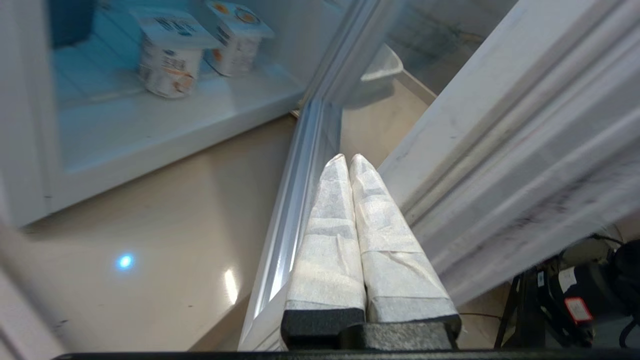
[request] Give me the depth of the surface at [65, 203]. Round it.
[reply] 24 centimeters
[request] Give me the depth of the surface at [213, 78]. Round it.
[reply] 38 centimeters
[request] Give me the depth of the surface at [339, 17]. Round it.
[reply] 39 centimeters
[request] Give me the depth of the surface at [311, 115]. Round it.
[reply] 43 centimeters
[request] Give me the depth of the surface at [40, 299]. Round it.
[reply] 23 centimeters
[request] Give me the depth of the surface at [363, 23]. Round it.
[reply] 37 centimeters
